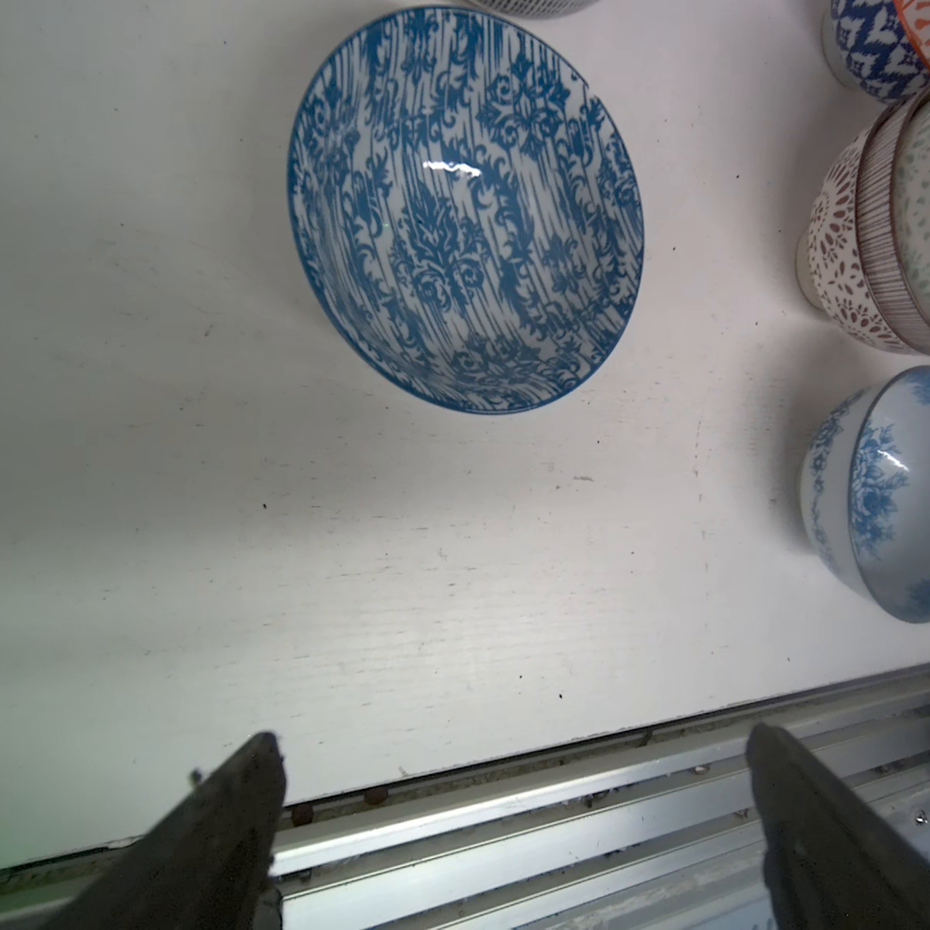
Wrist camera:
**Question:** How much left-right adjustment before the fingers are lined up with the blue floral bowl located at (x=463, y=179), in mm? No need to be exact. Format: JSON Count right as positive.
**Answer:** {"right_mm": -24}

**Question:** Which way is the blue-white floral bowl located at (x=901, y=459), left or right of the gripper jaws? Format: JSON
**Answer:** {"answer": "right"}

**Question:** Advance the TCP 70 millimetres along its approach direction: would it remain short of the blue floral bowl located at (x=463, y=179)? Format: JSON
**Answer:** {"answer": true}

